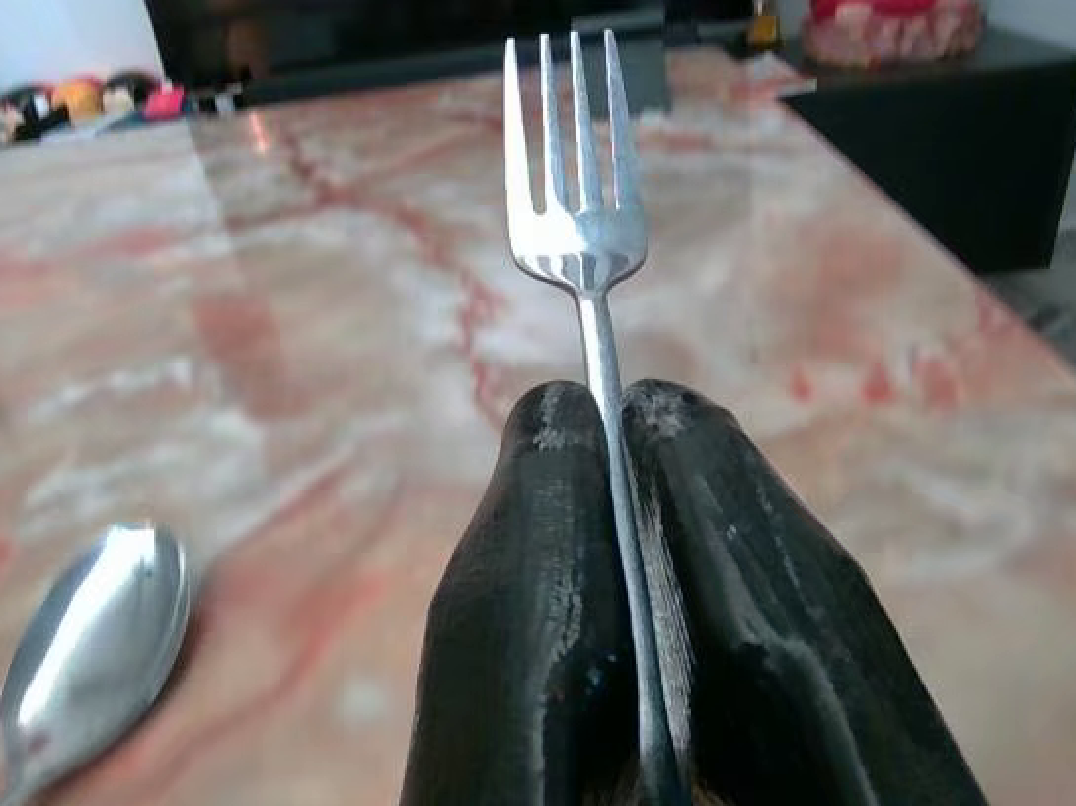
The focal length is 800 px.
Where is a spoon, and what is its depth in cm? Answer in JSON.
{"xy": [101, 646], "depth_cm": 17.9}
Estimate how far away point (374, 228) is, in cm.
44.5
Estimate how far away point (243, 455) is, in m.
0.268
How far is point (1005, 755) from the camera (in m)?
0.148
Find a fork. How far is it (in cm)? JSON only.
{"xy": [583, 247], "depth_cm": 13.2}
